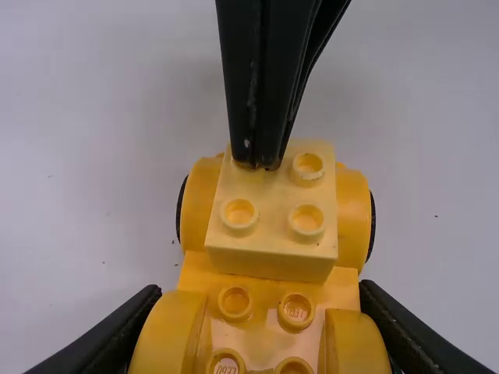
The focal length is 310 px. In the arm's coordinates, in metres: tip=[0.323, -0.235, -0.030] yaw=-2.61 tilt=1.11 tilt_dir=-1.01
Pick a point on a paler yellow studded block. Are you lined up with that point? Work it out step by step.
Paler yellow studded block: pixel (273, 238)
Where the gripper would land if it went straight down: (257, 300)
Offset right in the image ≈ 0.005 m
Offset up in the image ≈ 0.004 m
Image right, in the arm's axes = (cos(yaw), sin(yaw)) = (cos(-2.61), sin(-2.61)) = (-0.862, -0.507)
Image up, in the arm's axes = (-sin(yaw), cos(yaw)) = (0.507, -0.862)
Move = offset right × image right + offset up × image up = 0.005 × (-0.862, -0.507) + 0.004 × (0.507, -0.862) = (-0.002, -0.006) m
New position = tip + move = (0.323, -0.235) + (-0.002, -0.006) = (0.321, -0.241) m
Distance to move = √((-0.002)² + (-0.006)²) = 0.006 m
Lined up (within 0.02 m)? 0.006 < 0.02, so yes
